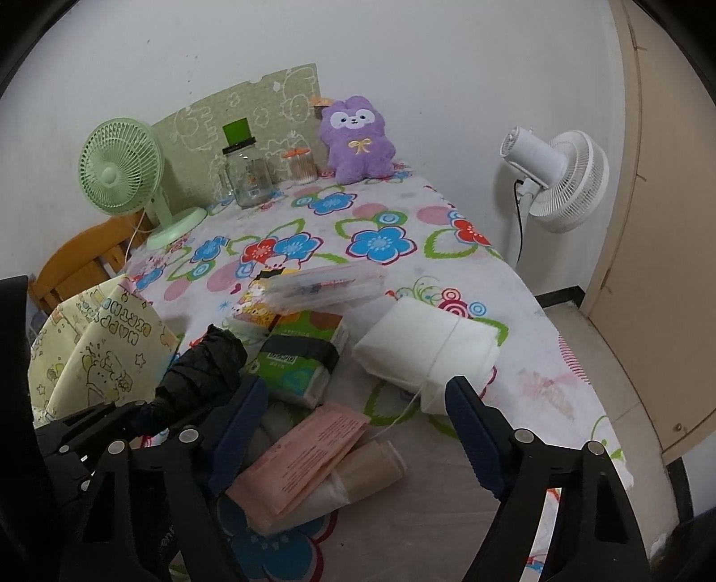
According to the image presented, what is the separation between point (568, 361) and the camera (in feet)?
0.534

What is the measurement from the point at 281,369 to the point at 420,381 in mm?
91

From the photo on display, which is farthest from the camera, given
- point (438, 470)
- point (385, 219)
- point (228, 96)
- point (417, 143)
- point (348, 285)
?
point (417, 143)

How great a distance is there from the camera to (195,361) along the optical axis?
0.471 ft

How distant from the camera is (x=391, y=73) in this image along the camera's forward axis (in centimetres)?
46.4

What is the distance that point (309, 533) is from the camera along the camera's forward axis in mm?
116

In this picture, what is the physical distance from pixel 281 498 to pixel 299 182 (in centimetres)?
59.5

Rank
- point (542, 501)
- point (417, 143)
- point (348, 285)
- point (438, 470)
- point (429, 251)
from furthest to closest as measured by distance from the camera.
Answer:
point (417, 143) → point (429, 251) → point (348, 285) → point (438, 470) → point (542, 501)

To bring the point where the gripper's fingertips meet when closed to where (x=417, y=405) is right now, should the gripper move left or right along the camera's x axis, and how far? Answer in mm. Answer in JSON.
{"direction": "right", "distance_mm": 39}

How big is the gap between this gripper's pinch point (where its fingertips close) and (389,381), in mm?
51

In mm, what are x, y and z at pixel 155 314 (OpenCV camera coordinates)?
(-194, 8, 216)

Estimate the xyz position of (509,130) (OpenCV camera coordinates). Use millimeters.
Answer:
(423, -486, 559)

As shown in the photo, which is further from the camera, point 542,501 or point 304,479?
point 304,479

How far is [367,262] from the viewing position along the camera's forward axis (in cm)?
24.6

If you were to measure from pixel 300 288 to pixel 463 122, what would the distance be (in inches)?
25.59

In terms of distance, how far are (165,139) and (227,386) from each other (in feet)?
2.318

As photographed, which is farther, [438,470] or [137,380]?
[137,380]

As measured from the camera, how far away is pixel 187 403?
0.123 meters

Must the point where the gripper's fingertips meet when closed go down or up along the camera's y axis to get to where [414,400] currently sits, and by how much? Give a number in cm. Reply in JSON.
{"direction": "down", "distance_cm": 2.5}

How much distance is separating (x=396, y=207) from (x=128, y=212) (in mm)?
542

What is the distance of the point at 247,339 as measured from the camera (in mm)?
230

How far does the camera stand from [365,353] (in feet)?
0.598

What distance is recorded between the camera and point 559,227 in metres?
0.495

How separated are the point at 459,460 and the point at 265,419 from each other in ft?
0.437

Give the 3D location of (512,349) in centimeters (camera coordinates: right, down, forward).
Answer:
(11.9, 3.3, 18.4)

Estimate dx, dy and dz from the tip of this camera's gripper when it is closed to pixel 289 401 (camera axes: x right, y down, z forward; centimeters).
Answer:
(-4.6, 2.7, 4.6)
